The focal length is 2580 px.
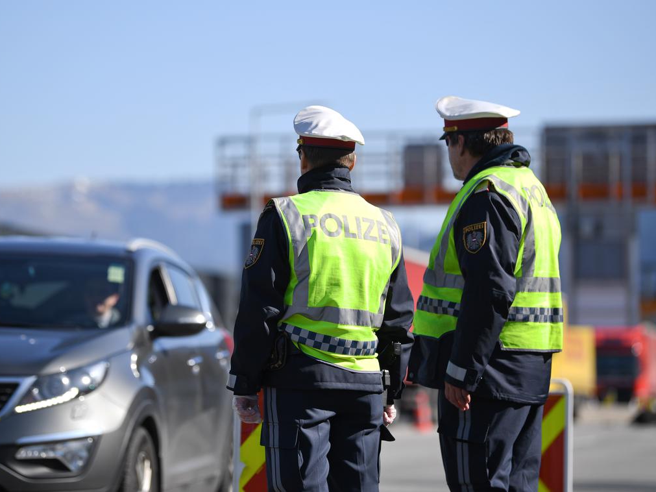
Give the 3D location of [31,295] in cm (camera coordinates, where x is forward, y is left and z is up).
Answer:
(1503, 173, -29)

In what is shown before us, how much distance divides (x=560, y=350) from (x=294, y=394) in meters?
1.83

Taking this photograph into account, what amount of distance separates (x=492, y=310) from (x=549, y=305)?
0.76 meters

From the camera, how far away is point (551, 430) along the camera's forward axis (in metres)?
13.2

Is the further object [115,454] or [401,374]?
[115,454]

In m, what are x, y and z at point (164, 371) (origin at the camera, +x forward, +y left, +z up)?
(14.98, 0.95, -0.73)

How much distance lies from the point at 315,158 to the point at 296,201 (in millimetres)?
311

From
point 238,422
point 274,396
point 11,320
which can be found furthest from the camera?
point 11,320

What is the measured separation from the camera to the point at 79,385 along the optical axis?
13.0 meters

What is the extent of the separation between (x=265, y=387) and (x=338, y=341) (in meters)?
0.32

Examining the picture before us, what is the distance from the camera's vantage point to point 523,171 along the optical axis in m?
10.4

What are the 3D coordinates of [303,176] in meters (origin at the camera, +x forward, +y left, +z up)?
(9.94, 0.10, 0.27)

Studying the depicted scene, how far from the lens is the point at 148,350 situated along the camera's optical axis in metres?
14.7

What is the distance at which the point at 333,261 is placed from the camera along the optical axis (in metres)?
9.45

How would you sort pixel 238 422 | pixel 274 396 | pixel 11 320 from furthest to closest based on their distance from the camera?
pixel 11 320, pixel 238 422, pixel 274 396

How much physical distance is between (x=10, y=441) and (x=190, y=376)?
3.72m

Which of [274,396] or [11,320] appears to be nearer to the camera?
[274,396]

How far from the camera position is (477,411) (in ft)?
31.8

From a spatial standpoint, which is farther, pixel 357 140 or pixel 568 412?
pixel 568 412

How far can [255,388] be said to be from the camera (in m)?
9.18

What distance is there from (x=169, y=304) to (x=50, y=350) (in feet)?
9.82

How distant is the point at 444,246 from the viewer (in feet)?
33.5

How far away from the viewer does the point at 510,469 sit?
9.79m
